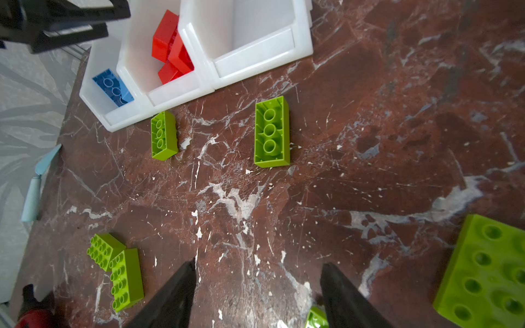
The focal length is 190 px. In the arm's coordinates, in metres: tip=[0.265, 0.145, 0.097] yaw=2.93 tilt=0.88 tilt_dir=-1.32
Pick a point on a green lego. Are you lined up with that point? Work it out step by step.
Green lego: pixel (471, 286)
Going straight down, the gripper lands at: (300, 250)
Gap right in the picture ≈ 0.105 m
Gap up in the picture ≈ -0.013 m
Picture right, in the arm's axes = (cos(yaw), sin(yaw)) = (cos(2.93), sin(2.93)) = (-0.978, 0.210)
Picture up, in the arm's axes = (-sin(yaw), cos(yaw)) = (-0.210, -0.978)
Move = gap right · picture right + gap up · picture up = 0.105 · (-0.978, 0.210) + (-0.013) · (-0.210, -0.978) = (-0.100, 0.035) m
Goal = tip + move = (0.265, 0.145) + (-0.100, 0.035) = (0.165, 0.180) m
Distance to move = √((-0.100)² + 0.035²) = 0.106 m
Lined up (within 0.02 m)? 0.106 ≥ 0.02, so no
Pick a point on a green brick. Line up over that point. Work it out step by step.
Green brick: pixel (165, 148)
Going straight down, the gripper lands at: (300, 250)
Gap right in the picture ≈ -0.184 m
Gap up in the picture ≈ 0.122 m
Picture right, in the arm's axes = (cos(yaw), sin(yaw)) = (cos(2.93), sin(2.93)) = (-0.978, 0.210)
Picture up, in the arm's axes = (-sin(yaw), cos(yaw)) = (-0.210, -0.978)
Move = gap right · picture right + gap up · picture up = -0.184 · (-0.978, 0.210) + 0.122 · (-0.210, -0.978) = (0.154, -0.158) m
Goal = tip + move = (0.265, 0.145) + (0.154, -0.158) = (0.419, -0.013) m
Distance to move = √(0.154² + (-0.158)²) = 0.221 m
Lined up to begin with (within 0.02 m)? 0.221 ≥ 0.02, so no
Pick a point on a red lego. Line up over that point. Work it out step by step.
Red lego: pixel (166, 30)
Going straight down, the gripper lands at: (300, 250)
Gap right in the picture ≈ -0.152 m
Gap up in the picture ≈ 0.270 m
Picture right, in the arm's axes = (cos(yaw), sin(yaw)) = (cos(2.93), sin(2.93)) = (-0.978, 0.210)
Picture up, in the arm's axes = (-sin(yaw), cos(yaw)) = (-0.210, -0.978)
Move = gap right · picture right + gap up · picture up = -0.152 · (-0.978, 0.210) + 0.270 · (-0.210, -0.978) = (0.092, -0.296) m
Goal = tip + move = (0.265, 0.145) + (0.092, -0.296) = (0.357, -0.151) m
Distance to move = √(0.092² + (-0.296)²) = 0.310 m
Lined up to begin with (within 0.02 m)? 0.310 ≥ 0.02, so no
